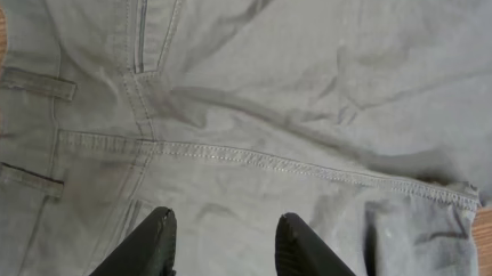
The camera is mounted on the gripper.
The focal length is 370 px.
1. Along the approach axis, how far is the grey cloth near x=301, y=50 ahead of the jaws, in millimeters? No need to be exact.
208 millimeters
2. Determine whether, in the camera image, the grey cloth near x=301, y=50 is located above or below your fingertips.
Above
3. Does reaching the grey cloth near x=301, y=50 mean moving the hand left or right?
Right
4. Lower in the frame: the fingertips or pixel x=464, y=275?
Pixel x=464, y=275
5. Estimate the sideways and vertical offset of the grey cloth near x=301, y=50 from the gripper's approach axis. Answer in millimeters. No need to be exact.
58 millimeters right, then 25 millimeters down
